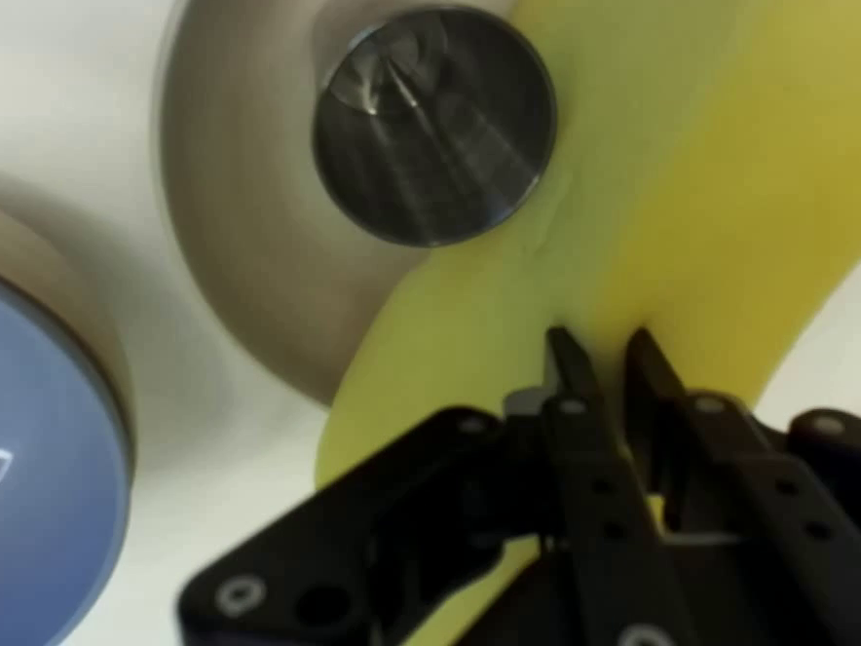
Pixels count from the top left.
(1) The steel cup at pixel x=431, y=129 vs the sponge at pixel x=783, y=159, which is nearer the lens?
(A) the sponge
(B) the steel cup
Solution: (A) the sponge
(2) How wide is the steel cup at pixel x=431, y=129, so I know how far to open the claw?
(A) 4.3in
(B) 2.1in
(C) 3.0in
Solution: (B) 2.1in
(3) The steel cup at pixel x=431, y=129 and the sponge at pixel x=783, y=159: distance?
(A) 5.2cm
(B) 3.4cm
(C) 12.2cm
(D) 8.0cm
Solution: (D) 8.0cm
